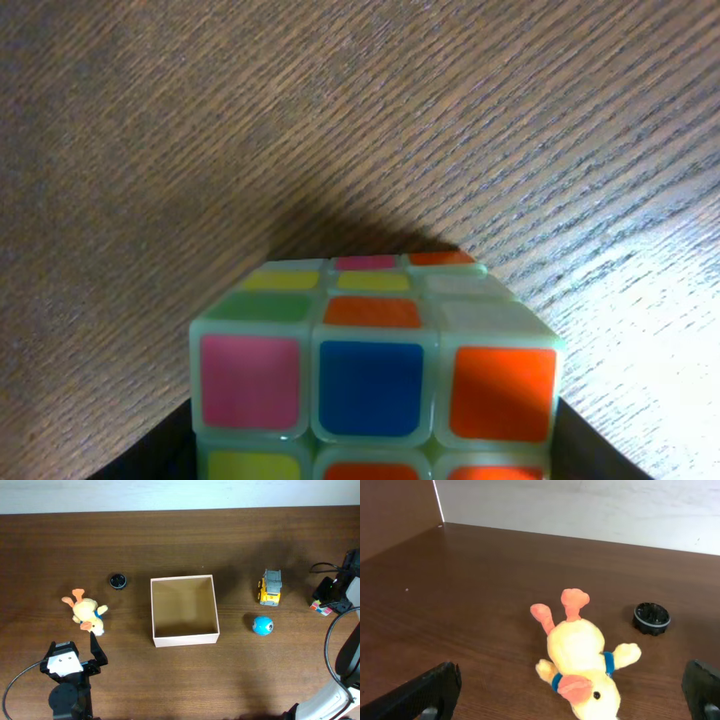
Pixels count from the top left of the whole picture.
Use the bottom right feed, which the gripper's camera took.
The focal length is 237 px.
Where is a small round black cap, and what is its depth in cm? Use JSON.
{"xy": [652, 617], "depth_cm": 35.5}
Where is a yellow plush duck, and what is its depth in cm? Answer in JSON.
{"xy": [579, 665], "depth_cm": 24.1}
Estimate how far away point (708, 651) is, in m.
0.324
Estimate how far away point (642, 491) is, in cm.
53.9
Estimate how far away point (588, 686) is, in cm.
21.9
